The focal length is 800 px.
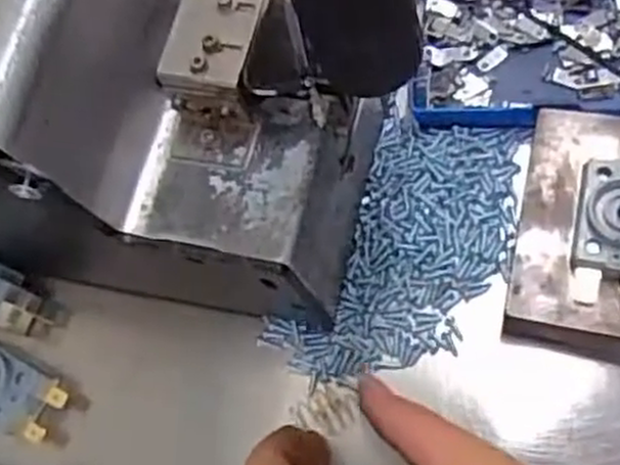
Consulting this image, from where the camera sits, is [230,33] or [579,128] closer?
[230,33]

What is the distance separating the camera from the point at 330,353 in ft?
0.981

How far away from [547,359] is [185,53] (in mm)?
162

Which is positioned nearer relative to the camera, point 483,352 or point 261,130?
point 261,130

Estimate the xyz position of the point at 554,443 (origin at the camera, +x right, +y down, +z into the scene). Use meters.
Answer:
(0.084, 0.072, 0.274)

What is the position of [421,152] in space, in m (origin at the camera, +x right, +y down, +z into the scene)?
(0.044, -0.032, 0.313)

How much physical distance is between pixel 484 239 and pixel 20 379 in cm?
18.3

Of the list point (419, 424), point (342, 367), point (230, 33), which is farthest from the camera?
point (342, 367)

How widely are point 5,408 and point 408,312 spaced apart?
0.505 feet

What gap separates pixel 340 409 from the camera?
11.51 inches

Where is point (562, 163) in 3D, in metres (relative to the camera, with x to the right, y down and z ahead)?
(0.089, -0.024, 0.277)

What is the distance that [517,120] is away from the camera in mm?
306

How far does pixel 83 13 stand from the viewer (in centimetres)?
21.7

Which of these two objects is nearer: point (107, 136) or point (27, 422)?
point (107, 136)

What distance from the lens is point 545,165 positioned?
10.95 inches

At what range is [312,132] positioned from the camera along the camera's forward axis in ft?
0.796

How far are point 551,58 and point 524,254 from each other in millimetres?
93

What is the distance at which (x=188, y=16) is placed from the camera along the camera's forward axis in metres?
0.233

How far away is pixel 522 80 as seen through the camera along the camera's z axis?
1.035 feet

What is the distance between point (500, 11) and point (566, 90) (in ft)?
0.143

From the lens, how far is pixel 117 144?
0.787ft

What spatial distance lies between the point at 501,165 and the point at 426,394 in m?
0.093

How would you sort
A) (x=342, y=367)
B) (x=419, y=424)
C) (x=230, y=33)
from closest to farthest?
(x=230, y=33) → (x=419, y=424) → (x=342, y=367)
